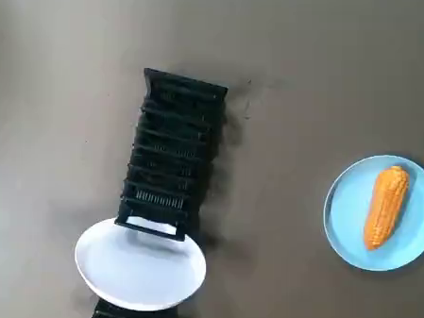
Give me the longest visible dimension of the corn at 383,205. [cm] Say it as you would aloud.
thirteen centimetres
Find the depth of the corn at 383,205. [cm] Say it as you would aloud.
fifty-five centimetres
